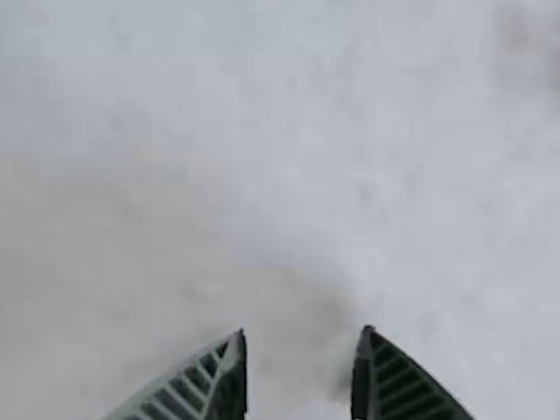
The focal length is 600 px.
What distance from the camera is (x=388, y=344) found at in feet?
0.372

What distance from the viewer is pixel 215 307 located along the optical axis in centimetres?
12.3

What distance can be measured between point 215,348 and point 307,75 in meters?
0.053

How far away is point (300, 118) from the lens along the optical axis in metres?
0.111

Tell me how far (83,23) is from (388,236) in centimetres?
6.8

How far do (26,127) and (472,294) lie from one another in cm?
9.2

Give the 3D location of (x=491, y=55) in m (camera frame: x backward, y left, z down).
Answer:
(-0.107, -0.037, -0.027)

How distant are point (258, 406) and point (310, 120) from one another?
62 mm

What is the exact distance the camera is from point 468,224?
115 mm

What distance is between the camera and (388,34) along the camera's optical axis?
0.107 m

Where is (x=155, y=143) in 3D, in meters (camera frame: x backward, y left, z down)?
(-0.114, 0.023, -0.012)

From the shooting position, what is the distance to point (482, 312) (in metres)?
0.120

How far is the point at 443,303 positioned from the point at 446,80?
4.3 cm

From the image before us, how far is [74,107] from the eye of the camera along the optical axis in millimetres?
113

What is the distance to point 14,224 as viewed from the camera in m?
0.120

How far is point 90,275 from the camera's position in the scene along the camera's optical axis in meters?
0.122

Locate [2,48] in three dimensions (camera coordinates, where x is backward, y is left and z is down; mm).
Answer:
(-111, 50, -29)
